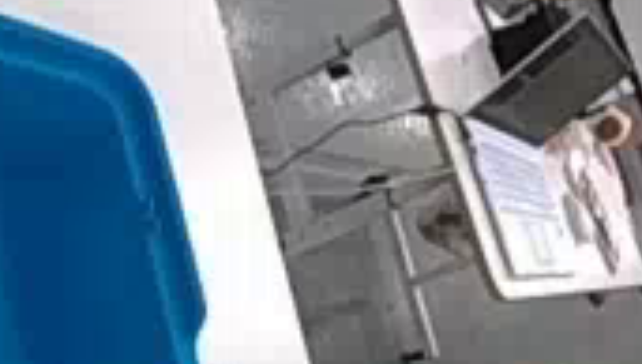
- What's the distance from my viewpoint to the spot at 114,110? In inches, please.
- Approximately 14.6 in
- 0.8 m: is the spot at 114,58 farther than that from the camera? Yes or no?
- No
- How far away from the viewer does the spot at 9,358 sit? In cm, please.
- Approximately 36.8 cm
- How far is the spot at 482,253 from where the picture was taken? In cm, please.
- Approximately 106.5 cm
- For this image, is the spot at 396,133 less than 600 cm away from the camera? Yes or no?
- Yes
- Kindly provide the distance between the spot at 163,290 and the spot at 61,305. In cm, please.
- Approximately 4.4 cm
